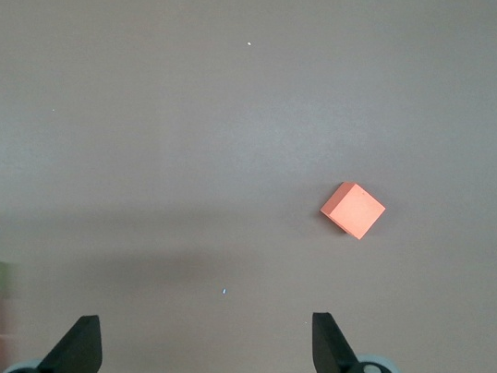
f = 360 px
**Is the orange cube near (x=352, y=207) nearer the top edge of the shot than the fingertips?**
Yes.

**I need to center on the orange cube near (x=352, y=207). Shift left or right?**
Hmm, right.

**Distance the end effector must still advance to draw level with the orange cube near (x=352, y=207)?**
Around 36.0 cm forward.

